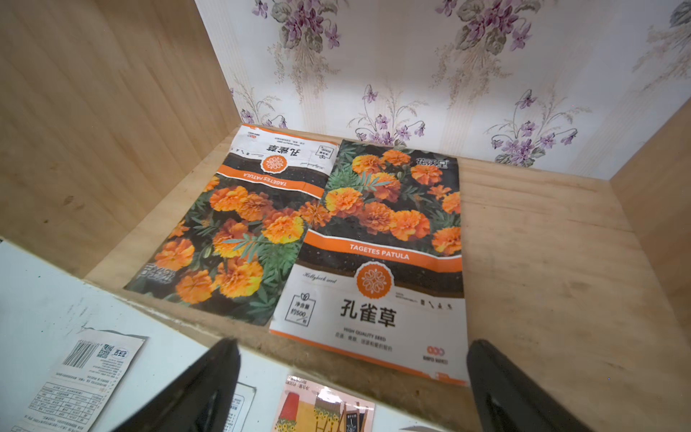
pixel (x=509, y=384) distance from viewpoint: 3 inches.
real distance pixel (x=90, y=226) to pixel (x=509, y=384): 10 inches.
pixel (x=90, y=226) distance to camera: 7 inches.
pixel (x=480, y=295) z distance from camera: 6 inches.
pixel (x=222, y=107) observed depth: 10 inches.
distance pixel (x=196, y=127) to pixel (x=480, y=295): 11 inches.
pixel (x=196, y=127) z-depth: 9 inches.
